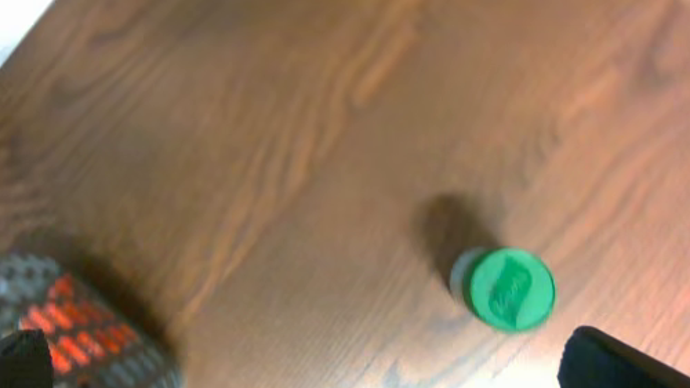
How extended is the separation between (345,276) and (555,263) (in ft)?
0.662

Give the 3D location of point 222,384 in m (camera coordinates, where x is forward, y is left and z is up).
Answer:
(0.441, 0.124, -0.193)

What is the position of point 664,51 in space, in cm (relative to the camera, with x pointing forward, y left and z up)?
(45.6, -31.0, 13.8)

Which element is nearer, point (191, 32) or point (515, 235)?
point (515, 235)

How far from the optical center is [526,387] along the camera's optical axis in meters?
0.429

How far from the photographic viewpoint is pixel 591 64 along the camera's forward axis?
45.8 centimetres

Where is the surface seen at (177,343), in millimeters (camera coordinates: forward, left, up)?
(447, 173, -154)

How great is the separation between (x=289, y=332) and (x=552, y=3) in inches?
16.66

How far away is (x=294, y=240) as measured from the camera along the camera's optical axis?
45.3 cm

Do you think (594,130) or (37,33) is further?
(37,33)

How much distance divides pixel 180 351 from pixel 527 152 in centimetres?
40.3

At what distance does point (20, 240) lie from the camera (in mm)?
465

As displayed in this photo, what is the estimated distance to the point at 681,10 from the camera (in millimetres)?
460

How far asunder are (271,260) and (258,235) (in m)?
0.028

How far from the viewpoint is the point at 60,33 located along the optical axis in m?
0.488

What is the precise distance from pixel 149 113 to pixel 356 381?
353 mm

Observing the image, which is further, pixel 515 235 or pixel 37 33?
pixel 37 33

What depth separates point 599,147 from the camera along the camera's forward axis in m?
0.450

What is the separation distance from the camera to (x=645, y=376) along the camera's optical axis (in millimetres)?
74

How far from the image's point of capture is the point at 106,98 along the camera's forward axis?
0.477m

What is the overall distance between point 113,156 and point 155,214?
0.080 m
